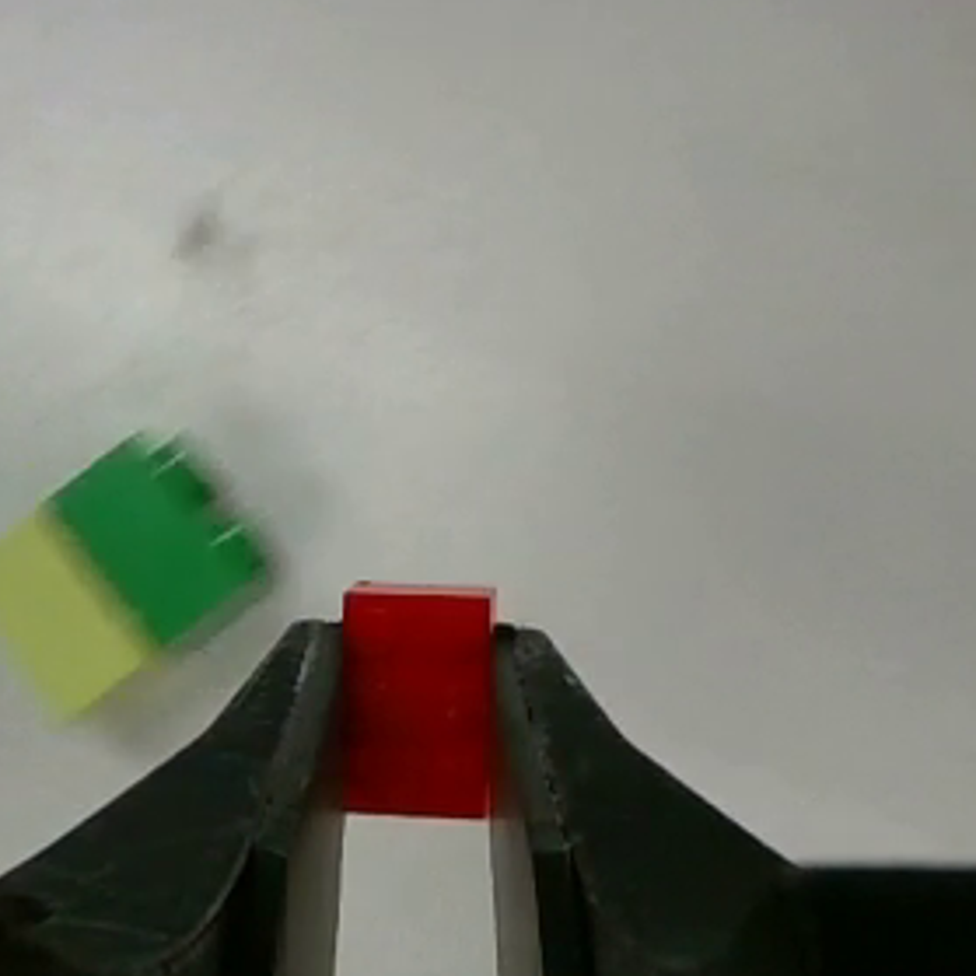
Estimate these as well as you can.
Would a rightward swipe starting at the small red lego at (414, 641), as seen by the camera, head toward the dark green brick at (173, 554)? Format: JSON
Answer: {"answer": "no"}
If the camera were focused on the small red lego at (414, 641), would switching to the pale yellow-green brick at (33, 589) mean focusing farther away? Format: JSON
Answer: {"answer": "yes"}
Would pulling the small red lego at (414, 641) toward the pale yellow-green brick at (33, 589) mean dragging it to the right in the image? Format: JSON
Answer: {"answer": "no"}
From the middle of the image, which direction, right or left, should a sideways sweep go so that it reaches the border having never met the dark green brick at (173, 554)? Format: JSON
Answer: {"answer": "right"}
